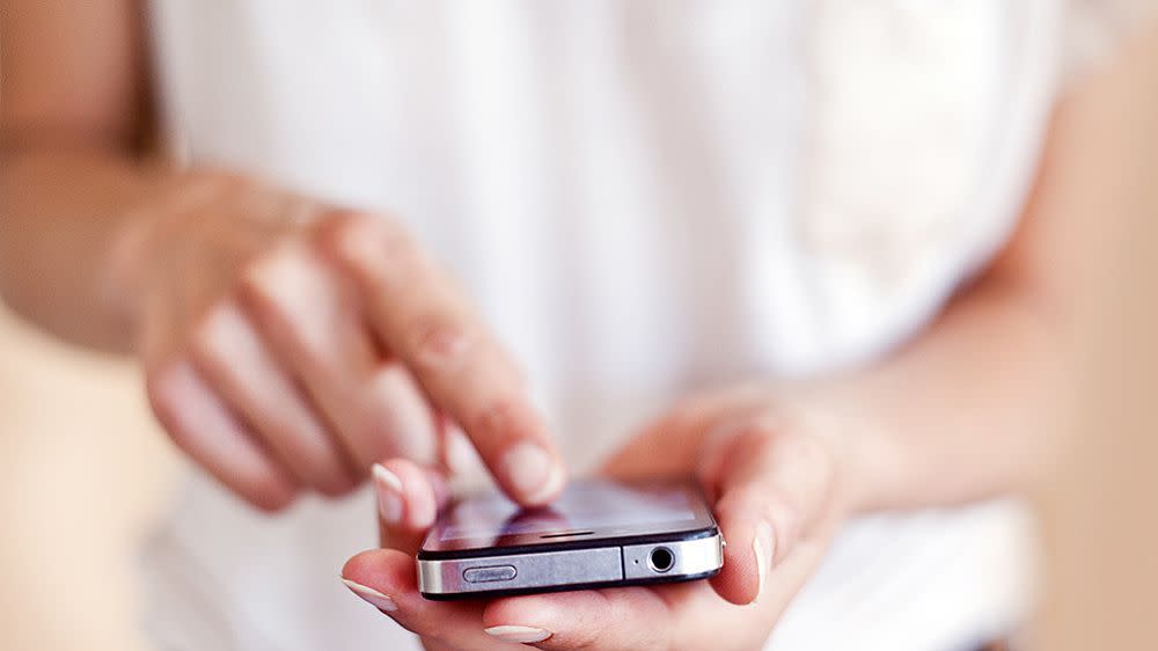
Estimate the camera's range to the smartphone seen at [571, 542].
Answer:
30.9 cm
